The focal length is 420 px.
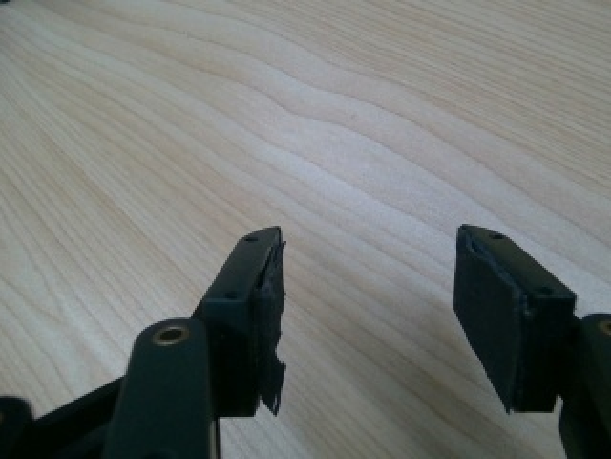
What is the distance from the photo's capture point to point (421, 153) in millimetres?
141

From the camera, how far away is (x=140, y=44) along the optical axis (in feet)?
0.635

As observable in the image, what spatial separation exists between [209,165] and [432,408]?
0.363 feet

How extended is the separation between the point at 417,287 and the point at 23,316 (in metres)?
0.130

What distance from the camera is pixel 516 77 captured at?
0.479 ft

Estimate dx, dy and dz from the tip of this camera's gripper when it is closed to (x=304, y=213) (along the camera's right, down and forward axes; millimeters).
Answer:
(-17, -12, 29)

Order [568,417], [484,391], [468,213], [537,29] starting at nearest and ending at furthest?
[568,417] → [484,391] → [468,213] → [537,29]

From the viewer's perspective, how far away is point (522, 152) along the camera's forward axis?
0.438 ft

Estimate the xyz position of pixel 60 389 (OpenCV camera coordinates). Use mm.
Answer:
(-75, 49, 132)

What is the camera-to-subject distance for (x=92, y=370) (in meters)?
0.132

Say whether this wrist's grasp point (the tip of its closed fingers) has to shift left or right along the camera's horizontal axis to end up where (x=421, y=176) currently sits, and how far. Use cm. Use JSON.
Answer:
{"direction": "right", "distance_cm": 2.2}

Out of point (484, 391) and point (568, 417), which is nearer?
point (568, 417)

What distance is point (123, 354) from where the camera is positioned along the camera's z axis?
0.434 ft

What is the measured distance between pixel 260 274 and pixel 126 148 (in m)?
0.116

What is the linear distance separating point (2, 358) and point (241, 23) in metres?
0.157

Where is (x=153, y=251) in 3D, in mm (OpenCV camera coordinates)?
(-51, 7, 146)

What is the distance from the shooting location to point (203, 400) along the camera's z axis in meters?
0.054

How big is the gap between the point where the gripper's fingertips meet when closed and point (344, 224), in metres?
0.026

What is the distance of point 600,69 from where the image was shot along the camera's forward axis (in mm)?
141

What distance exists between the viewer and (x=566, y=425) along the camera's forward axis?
63 millimetres

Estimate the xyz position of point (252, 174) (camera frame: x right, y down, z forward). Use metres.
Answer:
(-0.018, -0.020, 0.151)

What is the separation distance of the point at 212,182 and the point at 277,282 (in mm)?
77

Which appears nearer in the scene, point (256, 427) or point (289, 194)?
point (256, 427)

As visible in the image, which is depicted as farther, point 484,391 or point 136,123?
point 136,123

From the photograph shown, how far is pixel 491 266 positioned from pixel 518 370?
0.061 feet

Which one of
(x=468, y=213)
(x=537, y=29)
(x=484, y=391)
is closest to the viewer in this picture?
(x=484, y=391)

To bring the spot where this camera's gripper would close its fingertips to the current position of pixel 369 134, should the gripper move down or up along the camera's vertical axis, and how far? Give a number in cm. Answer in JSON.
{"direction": "up", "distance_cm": 4.0}
